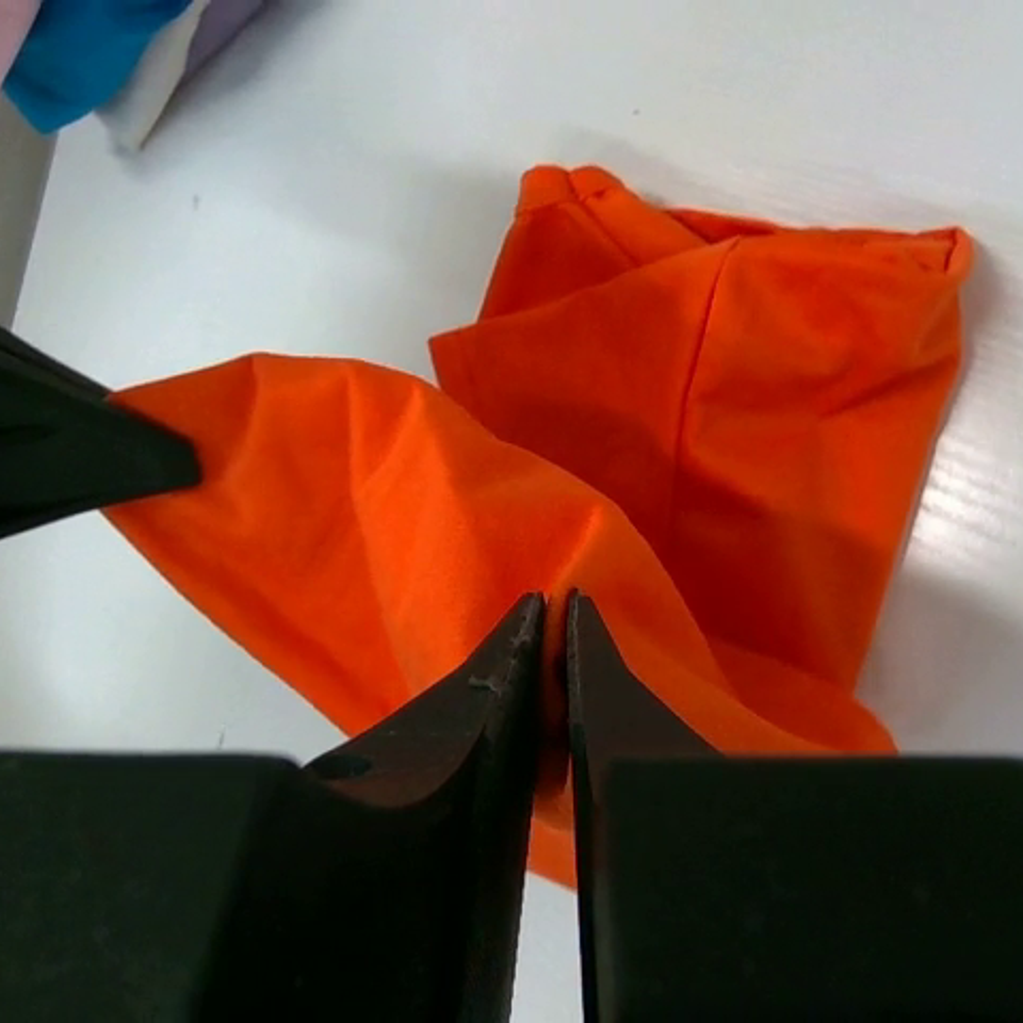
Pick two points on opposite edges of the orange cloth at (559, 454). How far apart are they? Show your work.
Real span ~ 21.2 cm
Endpoints: (188, 436), (922, 473)
Span in the image = sqrt((922 - 188)**2 + (473 - 436)**2) = 735 px
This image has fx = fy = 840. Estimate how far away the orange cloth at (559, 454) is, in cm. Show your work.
Distance = focal length * real span / span in the image = 840 * 21.2 / 735 = 24.2 cm
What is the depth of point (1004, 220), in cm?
24.8
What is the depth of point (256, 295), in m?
0.420
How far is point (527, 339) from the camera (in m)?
0.306
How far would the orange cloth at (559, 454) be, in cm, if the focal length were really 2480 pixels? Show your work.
Distance = focal length * real span / span in the image = 2480 * 21.2 / 735 = 71.5 cm
